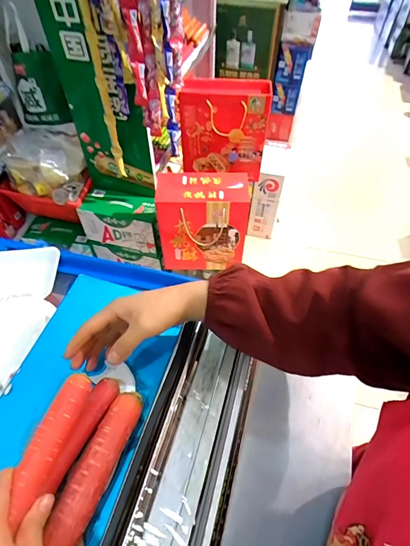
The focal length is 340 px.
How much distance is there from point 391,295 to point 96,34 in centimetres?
104.7

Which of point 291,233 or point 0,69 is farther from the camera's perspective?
point 291,233

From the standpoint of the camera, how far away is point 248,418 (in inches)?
18.13

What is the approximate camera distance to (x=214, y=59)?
1850 millimetres

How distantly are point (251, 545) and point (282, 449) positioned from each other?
110 millimetres

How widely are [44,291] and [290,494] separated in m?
0.555

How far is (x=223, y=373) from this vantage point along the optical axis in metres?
0.426

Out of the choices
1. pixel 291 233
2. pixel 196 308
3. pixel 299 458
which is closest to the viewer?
pixel 196 308

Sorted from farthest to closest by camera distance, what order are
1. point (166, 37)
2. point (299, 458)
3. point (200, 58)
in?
1. point (200, 58)
2. point (166, 37)
3. point (299, 458)

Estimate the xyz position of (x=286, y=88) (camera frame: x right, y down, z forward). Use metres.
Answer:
(0.458, -1.042, 1.922)

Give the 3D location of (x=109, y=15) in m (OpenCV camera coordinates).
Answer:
(-0.246, -0.663, 0.877)

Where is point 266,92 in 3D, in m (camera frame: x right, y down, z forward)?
(0.195, -0.573, 1.080)

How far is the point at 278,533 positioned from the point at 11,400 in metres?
0.347

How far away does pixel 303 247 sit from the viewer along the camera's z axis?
6.662 feet

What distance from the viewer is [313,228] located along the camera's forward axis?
6.817 feet

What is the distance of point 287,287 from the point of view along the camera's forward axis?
0.387 metres

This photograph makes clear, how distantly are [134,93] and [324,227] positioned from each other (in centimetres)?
152.4

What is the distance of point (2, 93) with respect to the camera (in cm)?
141.9

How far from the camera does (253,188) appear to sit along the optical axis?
1618mm

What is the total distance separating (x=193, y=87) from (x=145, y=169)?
1.326 feet

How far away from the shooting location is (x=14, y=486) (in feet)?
0.930

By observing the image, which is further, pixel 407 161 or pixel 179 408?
pixel 407 161

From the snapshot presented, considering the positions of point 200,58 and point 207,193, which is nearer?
point 207,193
